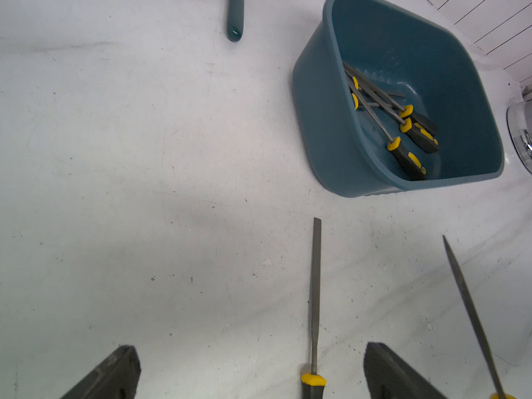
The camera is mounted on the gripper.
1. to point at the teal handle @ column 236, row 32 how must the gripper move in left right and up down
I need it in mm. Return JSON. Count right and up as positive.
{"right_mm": -7, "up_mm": 127}
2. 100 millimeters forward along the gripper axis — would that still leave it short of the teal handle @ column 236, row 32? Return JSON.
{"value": true}
